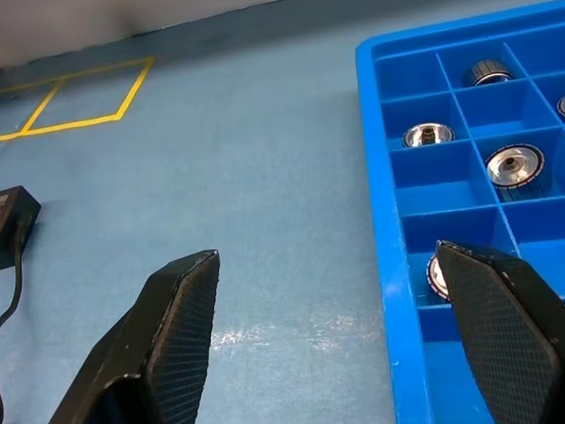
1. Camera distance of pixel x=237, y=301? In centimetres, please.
About 28.1 centimetres
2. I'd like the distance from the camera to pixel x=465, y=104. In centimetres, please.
About 28.2 centimetres
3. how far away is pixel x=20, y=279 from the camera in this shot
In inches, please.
About 13.2 inches
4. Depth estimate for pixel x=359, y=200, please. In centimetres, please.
About 30.5 centimetres
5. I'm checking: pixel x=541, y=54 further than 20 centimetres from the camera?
Yes
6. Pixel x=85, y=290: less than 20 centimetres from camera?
No
